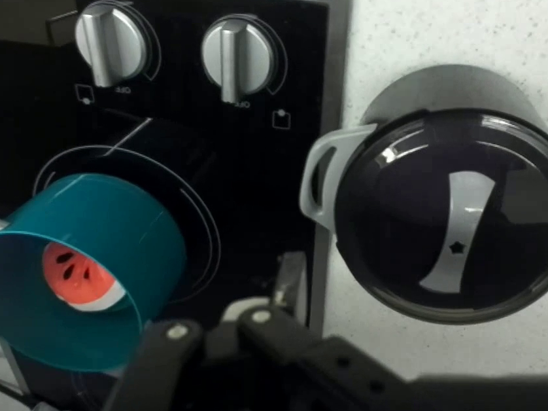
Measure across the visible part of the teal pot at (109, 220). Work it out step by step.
True size ~ 13.4 cm
Opposite edges: (14, 348), (129, 183)
Size in the image = sqrt((129 - 14)**2 + (348 - 183)**2) = 201 px
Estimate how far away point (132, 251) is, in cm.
28.8
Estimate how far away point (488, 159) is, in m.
0.197
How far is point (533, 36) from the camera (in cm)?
25.2
